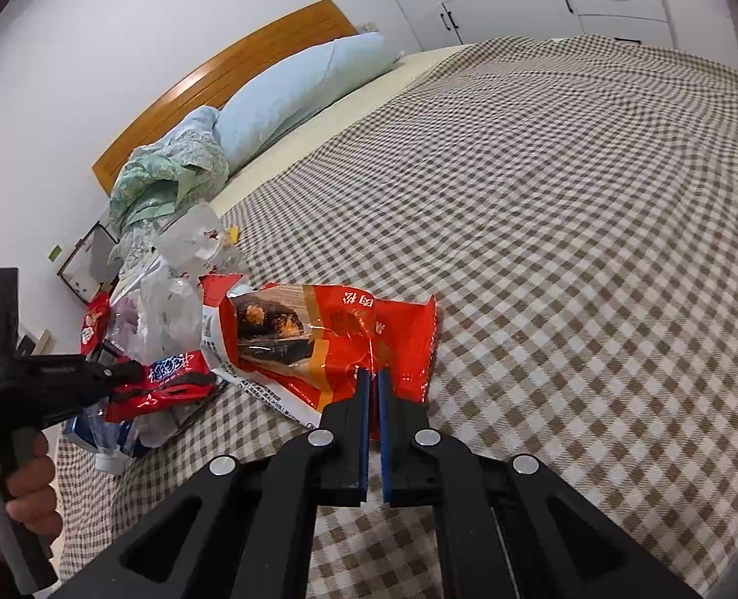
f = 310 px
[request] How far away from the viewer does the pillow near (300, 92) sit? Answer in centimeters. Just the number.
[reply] 94.3
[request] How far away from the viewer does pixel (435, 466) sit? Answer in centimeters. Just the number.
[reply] 6.9
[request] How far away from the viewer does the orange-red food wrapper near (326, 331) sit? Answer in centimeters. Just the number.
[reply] 14.7
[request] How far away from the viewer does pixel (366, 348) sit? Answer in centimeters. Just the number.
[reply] 13.9
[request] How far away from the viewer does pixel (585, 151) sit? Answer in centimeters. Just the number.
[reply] 20.2
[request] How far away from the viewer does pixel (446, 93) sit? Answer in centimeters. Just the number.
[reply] 48.5
